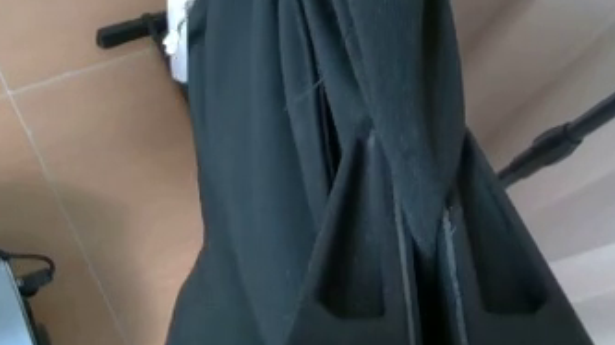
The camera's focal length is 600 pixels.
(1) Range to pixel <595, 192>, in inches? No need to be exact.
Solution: Around 44 in.
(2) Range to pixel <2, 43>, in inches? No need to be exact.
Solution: Around 50 in.
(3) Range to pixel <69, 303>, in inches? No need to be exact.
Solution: Around 45 in.
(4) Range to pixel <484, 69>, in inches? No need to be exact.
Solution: Around 48 in.
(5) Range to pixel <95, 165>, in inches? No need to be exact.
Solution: Around 49 in.
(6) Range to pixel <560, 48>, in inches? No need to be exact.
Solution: Around 40 in.
